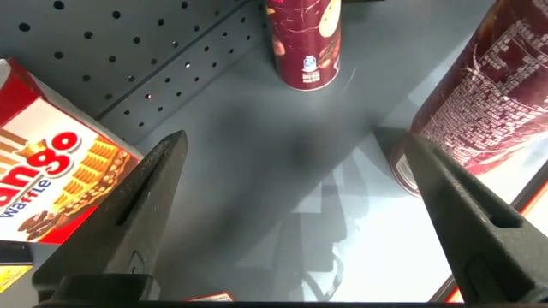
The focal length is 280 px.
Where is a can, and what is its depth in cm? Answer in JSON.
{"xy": [305, 20], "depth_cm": 21.2}
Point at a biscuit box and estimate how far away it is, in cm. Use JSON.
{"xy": [67, 161], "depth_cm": 18.8}
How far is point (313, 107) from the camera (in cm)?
28.0
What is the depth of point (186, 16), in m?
0.238
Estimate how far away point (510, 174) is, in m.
0.236
